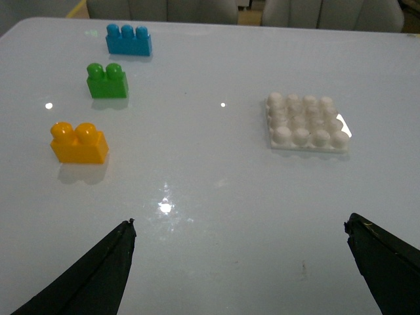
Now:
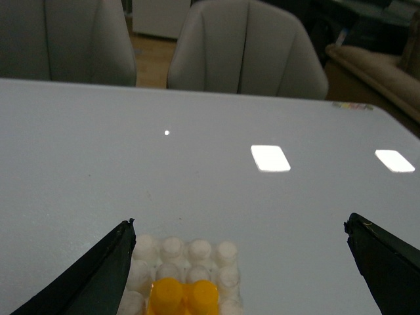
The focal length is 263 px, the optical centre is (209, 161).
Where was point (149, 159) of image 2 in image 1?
[263, 63]
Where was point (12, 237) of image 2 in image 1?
[197, 94]
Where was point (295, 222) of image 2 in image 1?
[373, 101]
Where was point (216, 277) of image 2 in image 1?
[324, 111]
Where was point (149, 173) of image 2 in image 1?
[266, 71]
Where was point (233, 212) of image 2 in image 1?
[327, 93]
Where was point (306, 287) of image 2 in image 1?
[381, 130]
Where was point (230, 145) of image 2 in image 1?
[319, 58]
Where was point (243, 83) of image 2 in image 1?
[321, 24]
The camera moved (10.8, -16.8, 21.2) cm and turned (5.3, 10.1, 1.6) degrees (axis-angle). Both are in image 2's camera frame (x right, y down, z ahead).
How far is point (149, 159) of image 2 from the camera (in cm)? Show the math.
Same point in image 1: (263, 63)
Lens distortion: small
Without the rotation = (263, 63) rotated by (-5.3, -10.1, -1.6) degrees = (213, 91)
Disparity in y = 91 − 159 = -68 px
Pixels from centre = 91 − 161 = -70 px
Depth = (focal length × move down − pixels from centre × move ahead) ÷ disparity = (263 × (-16.8) − (-70) × 21.2) ÷ (-68) = (-4418.4 − (-1484)) ÷ (-68) = -2934.4 ÷ (-68) = 43.2 cm
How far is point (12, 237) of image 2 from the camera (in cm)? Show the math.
Same point in image 1: (197, 94)
Lens distortion: small
Without the rotation = (197, 94) rotated by (-5.3, -10.1, -1.6) degrees = (149, 119)
Disparity in x = 149 − 12 = 137 px
Pixels from centre = 149 − 209 = -60 px
Depth = (focal length × move right − pixels from centre × move ahead) ÷ disparity = (263 × 10.8 − (-60) × 21.2) ÷ 137 = (2840.4 − (-1272)) ÷ 137 = 4112.4 ÷ 137 = 30.0 cm
